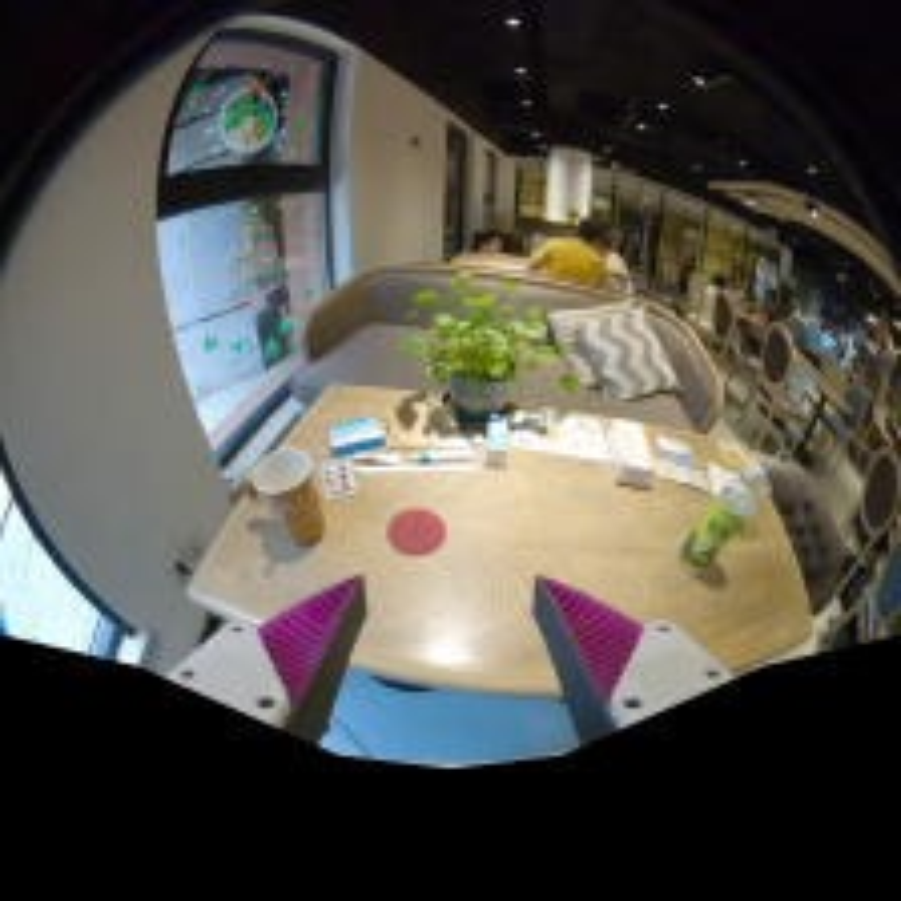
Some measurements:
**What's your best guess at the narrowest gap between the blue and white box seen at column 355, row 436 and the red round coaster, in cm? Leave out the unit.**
16.7

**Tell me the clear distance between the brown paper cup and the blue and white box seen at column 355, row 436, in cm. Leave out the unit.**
13.8

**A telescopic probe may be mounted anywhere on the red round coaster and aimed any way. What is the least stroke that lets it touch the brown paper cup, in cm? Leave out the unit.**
9.2

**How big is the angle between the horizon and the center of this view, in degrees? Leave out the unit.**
40

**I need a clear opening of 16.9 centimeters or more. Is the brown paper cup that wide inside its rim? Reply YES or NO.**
NO

